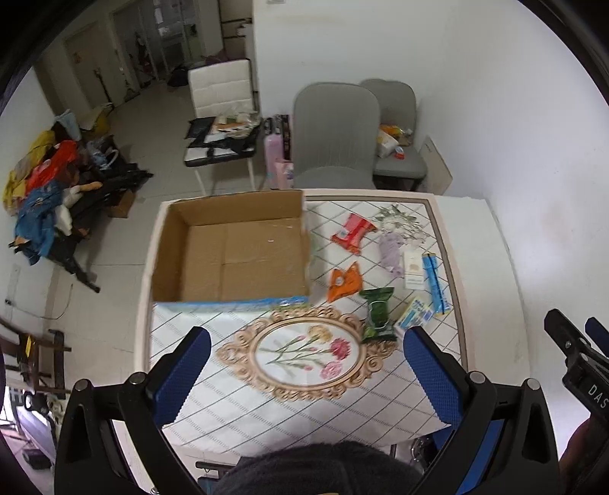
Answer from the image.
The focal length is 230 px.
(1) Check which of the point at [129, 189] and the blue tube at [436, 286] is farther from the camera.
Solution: point at [129, 189]
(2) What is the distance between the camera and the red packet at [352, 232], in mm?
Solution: 605
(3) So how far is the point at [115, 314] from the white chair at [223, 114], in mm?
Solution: 1547
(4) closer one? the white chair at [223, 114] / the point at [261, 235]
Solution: point at [261, 235]
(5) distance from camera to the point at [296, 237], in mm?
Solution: 598
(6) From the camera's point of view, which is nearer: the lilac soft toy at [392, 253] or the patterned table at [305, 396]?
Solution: patterned table
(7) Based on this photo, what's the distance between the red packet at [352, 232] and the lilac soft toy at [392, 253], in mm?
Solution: 122
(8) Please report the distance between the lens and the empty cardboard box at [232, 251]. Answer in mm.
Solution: 573
